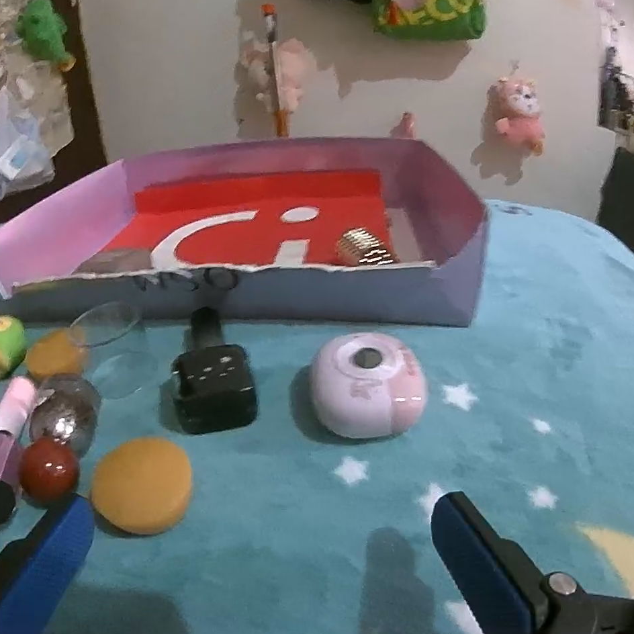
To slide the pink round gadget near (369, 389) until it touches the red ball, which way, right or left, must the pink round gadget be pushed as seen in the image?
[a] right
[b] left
[b] left
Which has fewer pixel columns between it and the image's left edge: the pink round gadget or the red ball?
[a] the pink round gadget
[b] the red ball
[b] the red ball
